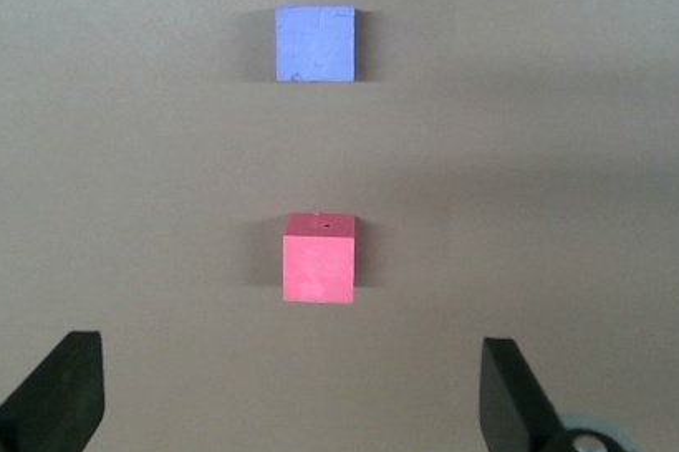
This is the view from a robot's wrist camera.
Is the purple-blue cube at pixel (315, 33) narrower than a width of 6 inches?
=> Yes
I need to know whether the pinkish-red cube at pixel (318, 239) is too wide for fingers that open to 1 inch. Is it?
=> Yes
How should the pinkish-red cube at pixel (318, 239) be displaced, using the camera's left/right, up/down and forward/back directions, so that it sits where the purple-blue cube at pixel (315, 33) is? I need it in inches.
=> 0.1 inches to the left, 6.6 inches up, 1.2 inches back
